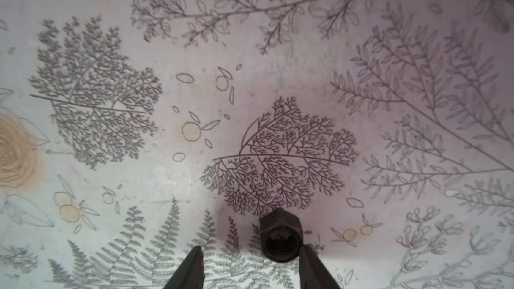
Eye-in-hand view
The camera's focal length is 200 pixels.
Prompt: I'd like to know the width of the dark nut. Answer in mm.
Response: 20

